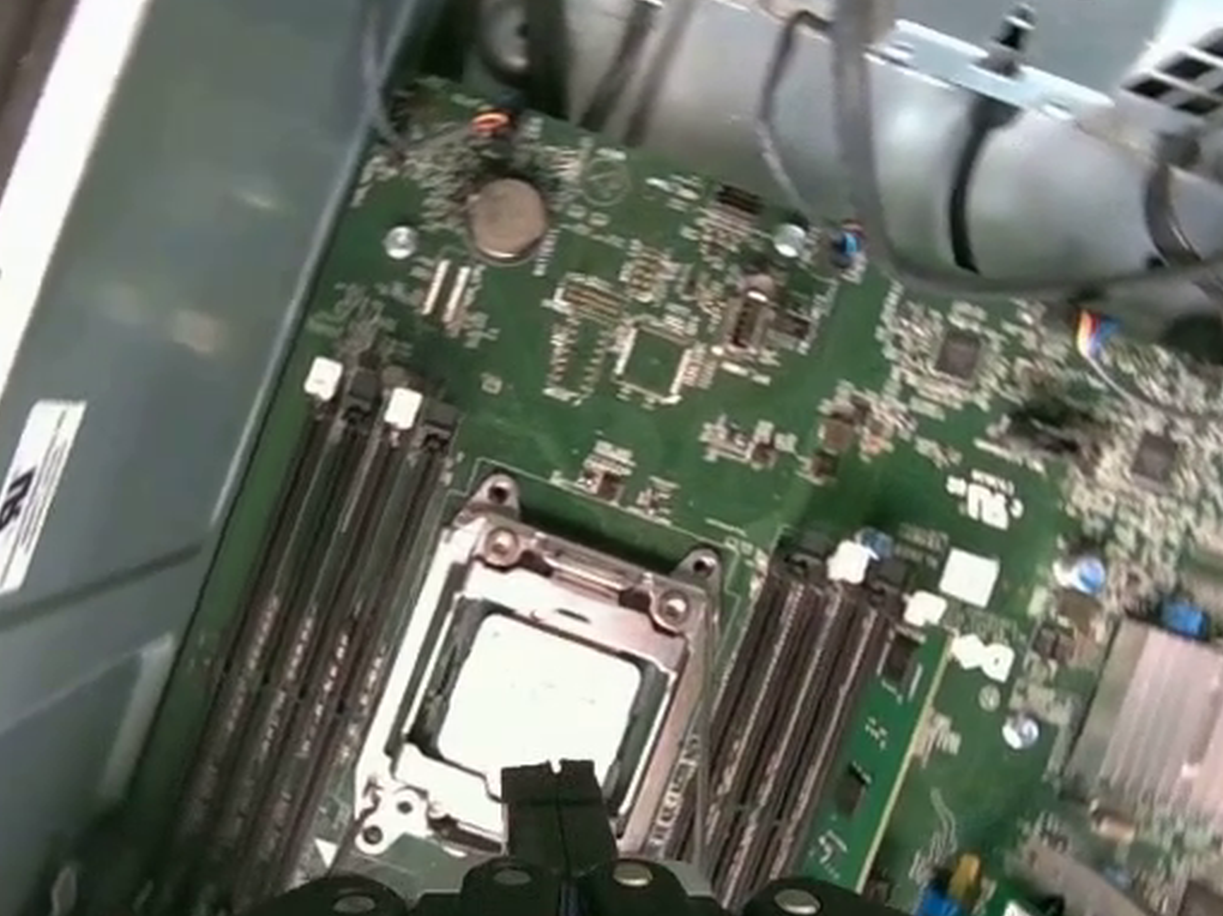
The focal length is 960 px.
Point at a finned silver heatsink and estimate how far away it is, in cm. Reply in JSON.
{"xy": [1169, 744], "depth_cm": 23.3}
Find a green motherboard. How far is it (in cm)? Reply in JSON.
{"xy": [684, 370], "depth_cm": 24.7}
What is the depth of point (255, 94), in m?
0.17
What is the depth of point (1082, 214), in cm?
25.7
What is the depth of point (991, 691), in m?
0.24
